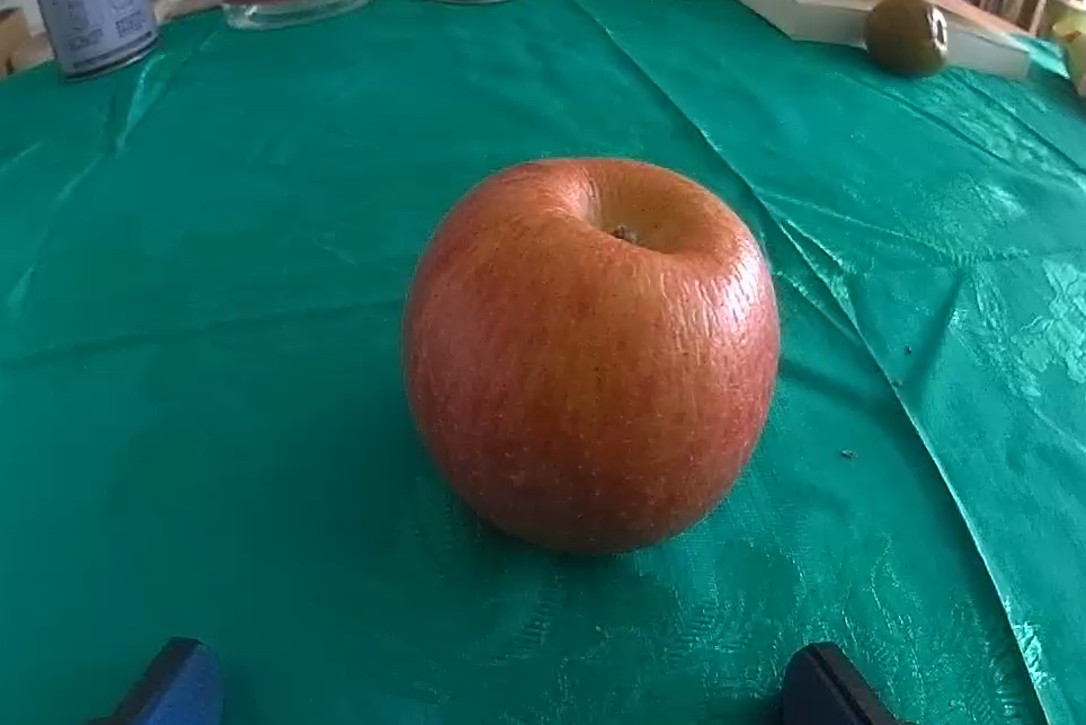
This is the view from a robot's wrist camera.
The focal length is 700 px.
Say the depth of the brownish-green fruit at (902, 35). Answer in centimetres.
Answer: 26.8 cm.
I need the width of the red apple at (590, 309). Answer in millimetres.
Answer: 58 mm.
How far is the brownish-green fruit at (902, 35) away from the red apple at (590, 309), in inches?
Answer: 13.1 in.
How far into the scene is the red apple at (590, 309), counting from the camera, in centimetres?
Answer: 9.0 cm.
